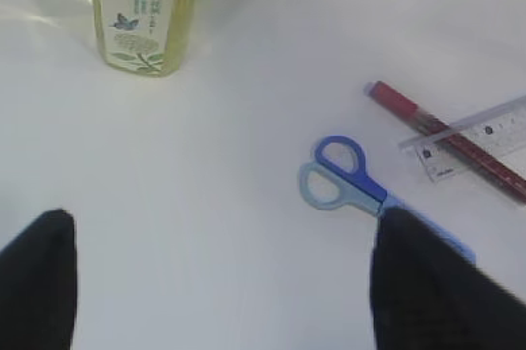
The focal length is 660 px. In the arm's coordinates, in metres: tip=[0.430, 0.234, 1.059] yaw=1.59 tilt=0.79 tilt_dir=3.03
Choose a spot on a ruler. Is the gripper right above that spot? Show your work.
Ruler: pixel (514, 125)
Where the gripper would land: (156, 335)
Gap right in the picture ≈ 0.248 m
Gap up in the picture ≈ 0.142 m
Picture right, in the arm's axes = (cos(yaw), sin(yaw)) = (cos(1.59), sin(1.59)) = (-0.019, 1.000)
Picture up, in the arm's axes = (-sin(yaw), cos(yaw)) = (-1.000, -0.019)
Move = gap right × picture right + gap up × picture up = 0.248 × (-0.019, 1.000) + 0.142 × (-1.000, -0.019) = (-0.147, 0.245) m
New position = tip + move = (0.430, 0.234) + (-0.147, 0.245) = (0.283, 0.479) m
Length of the move = √((-0.147)² + 0.245²) = 0.286 m
Lined up (within 0.02 m)? 0.286 ≥ 0.02, so no
